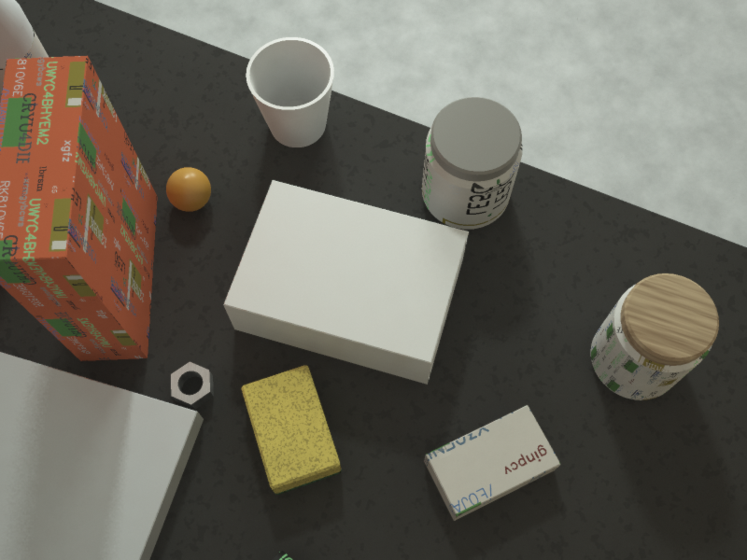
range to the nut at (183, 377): 72.4 cm
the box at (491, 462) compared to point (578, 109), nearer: the box at (491, 462)
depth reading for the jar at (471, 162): 69.8 cm
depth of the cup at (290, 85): 82.0 cm
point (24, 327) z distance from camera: 75.3 cm
